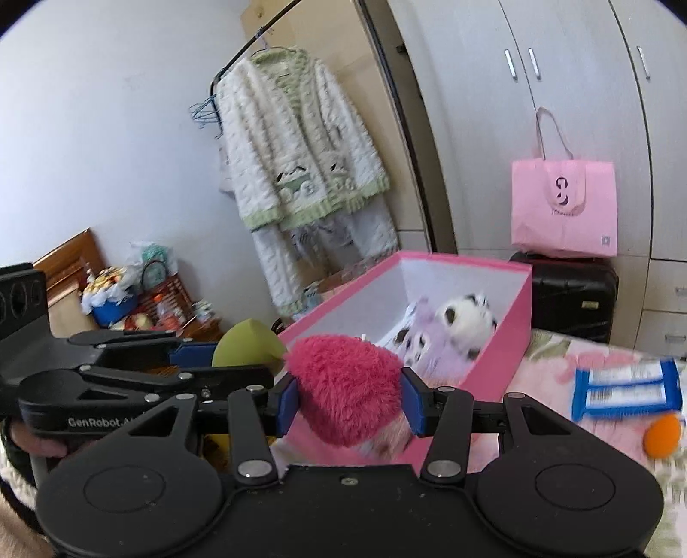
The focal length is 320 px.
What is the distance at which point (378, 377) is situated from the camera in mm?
136

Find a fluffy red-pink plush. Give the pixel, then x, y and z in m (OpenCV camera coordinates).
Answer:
(348,386), at (0.000, 0.035, 0.133)

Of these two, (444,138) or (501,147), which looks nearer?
(501,147)

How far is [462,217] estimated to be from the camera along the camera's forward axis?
3.331 feet

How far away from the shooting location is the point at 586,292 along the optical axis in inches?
25.95

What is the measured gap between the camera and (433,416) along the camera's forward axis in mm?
92

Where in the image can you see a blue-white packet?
[627, 389]

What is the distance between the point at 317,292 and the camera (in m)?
1.30

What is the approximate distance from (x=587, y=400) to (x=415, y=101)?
1246 millimetres

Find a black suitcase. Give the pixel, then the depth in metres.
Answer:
(567,295), 0.696 metres

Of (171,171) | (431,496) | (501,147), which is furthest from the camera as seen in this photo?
(171,171)

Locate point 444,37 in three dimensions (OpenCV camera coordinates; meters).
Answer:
(0.293, -0.818, 0.689)

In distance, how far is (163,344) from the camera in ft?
0.63

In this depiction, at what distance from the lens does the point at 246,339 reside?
0.18 meters

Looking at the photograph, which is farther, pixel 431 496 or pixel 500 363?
pixel 500 363

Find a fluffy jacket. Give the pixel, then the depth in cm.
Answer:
(296, 158), 94.6 cm

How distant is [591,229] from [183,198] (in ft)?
5.14

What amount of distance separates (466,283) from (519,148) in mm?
670

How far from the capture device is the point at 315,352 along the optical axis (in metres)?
0.14

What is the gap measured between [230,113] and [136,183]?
633 millimetres

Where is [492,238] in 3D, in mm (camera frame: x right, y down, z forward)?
(483, -223, 984)
